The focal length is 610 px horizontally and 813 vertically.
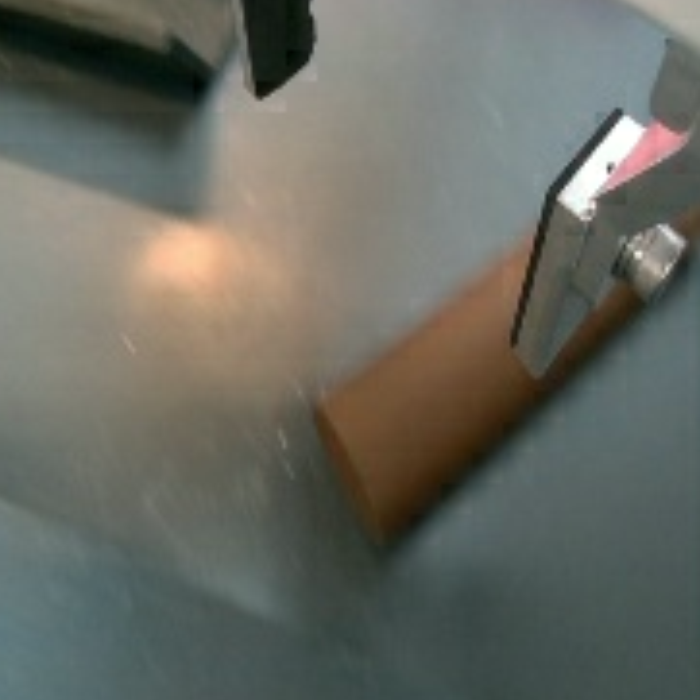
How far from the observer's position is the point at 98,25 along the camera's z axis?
0.212 meters

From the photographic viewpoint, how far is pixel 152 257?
0.700 feet

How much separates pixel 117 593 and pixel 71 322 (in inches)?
3.27

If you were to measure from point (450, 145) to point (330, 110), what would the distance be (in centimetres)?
5.1

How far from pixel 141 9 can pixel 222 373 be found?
0.475ft

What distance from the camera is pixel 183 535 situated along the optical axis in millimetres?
174

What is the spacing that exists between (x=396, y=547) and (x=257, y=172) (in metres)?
0.120

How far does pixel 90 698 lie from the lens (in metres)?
0.124

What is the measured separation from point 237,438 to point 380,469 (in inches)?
1.97

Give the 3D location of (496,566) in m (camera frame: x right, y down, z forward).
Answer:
(0.041, 0.045, 0.171)

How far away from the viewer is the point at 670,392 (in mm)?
194

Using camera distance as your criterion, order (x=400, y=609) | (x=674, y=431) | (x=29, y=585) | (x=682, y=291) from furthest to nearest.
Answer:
(x=682, y=291), (x=674, y=431), (x=400, y=609), (x=29, y=585)

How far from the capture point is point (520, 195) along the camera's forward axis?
0.229 m

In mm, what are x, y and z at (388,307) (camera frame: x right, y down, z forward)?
(13, -11, 206)

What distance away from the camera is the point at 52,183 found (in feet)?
0.745

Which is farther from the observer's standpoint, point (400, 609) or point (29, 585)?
point (400, 609)

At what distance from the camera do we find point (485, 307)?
179 mm

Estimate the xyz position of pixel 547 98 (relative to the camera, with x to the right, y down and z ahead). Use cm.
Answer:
(8.5, -8.1, 25.3)

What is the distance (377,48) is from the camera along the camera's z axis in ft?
0.869

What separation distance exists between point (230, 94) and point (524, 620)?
186 millimetres

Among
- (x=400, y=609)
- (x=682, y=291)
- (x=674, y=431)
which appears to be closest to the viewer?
(x=400, y=609)

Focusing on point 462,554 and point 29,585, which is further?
point 462,554

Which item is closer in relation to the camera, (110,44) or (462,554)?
(462,554)
